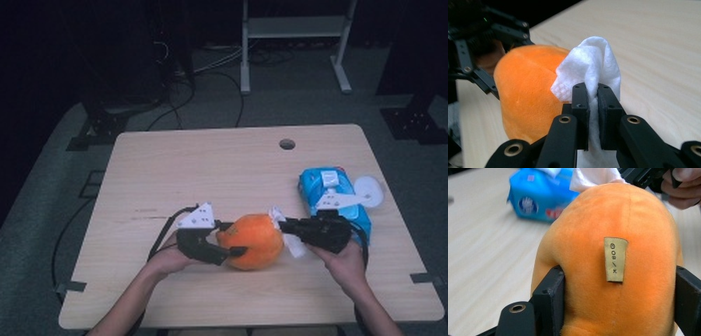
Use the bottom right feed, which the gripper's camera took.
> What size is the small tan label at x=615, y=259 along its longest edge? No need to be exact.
2 centimetres, roughly.
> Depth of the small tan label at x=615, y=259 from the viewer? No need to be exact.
8 centimetres or so.
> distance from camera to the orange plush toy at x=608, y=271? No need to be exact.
I'd say 7 centimetres.
